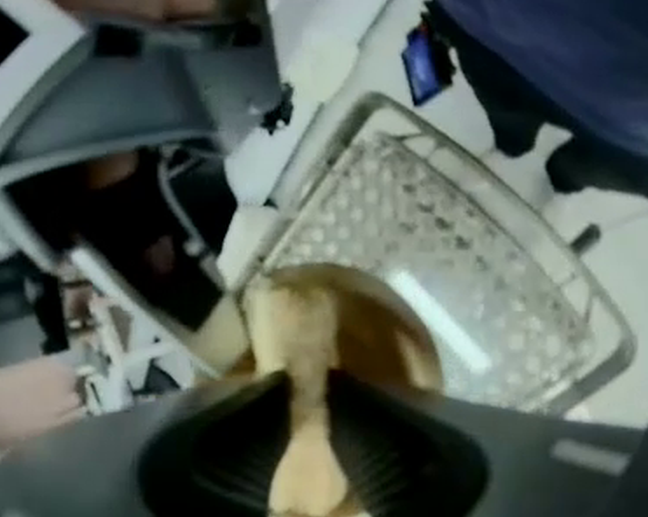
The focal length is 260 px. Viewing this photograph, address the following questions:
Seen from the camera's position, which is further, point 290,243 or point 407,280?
point 290,243

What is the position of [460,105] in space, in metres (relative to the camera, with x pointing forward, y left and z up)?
(0.851, -0.526, 0.570)

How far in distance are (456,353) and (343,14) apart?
122.2 cm

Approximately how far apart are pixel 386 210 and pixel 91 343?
2122 mm

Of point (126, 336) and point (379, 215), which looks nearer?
point (379, 215)

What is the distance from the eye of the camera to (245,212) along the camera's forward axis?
3.971 ft

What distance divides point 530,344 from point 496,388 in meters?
0.087

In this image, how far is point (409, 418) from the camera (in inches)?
2.81

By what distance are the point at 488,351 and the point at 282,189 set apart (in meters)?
1.102

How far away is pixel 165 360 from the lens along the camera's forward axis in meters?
2.518

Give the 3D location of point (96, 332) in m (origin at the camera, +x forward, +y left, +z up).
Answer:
(1.509, 1.646, -0.576)

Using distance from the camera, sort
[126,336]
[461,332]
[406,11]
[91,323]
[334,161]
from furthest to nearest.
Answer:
[126,336]
[91,323]
[406,11]
[334,161]
[461,332]

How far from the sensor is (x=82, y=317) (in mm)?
1476

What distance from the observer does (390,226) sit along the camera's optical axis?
427 mm

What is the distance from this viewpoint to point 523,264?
13.06 inches

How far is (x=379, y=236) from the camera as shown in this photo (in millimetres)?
439

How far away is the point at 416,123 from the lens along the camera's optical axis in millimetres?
386

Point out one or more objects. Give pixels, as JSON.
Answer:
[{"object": "bowl", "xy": [388, 341]}]
